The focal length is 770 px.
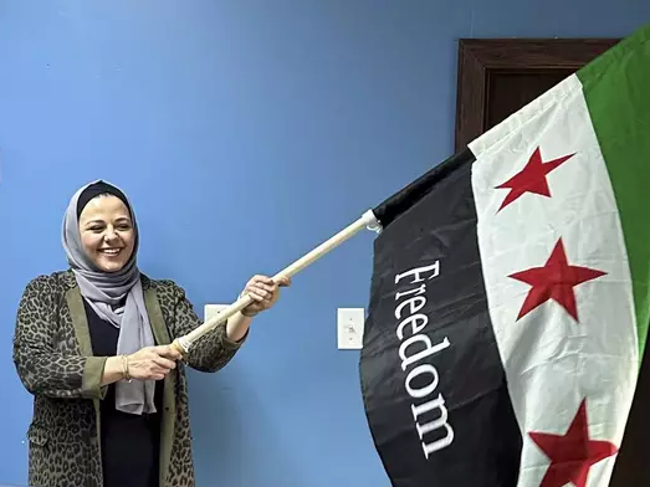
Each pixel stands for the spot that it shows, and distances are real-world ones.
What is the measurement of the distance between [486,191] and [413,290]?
0.60 ft

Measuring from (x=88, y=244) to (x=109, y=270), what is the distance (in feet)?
0.24

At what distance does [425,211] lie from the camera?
47.4 inches

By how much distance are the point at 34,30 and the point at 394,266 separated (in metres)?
1.21

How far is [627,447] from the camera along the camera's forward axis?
211 cm

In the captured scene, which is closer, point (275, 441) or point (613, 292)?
point (613, 292)

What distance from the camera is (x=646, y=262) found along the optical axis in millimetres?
1041

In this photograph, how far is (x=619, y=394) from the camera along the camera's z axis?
101 centimetres

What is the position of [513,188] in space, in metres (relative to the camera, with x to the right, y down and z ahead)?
(0.28, -0.08, 1.13)

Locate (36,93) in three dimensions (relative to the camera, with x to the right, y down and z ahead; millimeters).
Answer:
(-713, -370, 1892)

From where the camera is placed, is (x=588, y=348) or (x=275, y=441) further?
(x=275, y=441)

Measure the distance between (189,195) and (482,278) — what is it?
1.02m

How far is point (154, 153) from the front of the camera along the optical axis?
1906mm

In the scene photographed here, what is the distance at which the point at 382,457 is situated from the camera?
107cm

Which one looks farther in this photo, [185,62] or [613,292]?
[185,62]

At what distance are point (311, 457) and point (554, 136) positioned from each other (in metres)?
1.21

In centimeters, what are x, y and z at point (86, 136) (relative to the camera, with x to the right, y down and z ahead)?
(-59, -27, 191)

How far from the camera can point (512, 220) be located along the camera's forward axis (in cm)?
110

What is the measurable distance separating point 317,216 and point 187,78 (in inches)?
18.3

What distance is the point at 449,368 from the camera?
3.46ft

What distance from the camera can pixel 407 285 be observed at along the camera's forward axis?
3.77 feet
